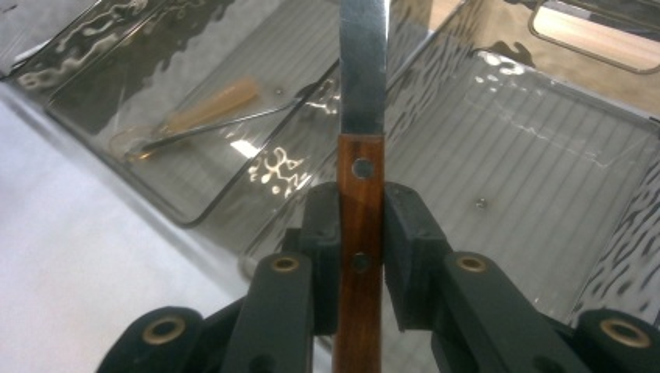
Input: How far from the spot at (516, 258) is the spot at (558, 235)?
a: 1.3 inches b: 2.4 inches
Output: a
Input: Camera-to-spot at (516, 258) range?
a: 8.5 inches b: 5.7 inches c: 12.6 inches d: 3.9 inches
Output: a
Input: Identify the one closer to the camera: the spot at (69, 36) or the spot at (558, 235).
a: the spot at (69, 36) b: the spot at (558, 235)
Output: b
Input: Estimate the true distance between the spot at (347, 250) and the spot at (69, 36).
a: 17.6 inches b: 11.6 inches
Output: b
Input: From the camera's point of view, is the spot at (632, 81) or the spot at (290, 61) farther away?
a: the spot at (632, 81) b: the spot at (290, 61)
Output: b
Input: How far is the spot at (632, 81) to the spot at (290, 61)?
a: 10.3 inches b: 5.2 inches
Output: a
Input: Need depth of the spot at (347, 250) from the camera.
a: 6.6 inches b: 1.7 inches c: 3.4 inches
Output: c
